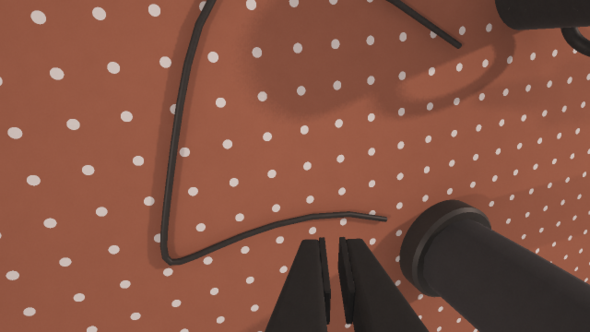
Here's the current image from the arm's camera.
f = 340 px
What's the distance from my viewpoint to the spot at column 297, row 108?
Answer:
~22.8 cm
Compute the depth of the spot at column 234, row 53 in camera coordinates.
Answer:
~20.3 cm
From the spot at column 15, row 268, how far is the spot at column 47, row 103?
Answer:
~9.8 cm
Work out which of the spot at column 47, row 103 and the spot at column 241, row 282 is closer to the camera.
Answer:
The spot at column 47, row 103
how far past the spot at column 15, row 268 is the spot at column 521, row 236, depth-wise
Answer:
~16.7 cm
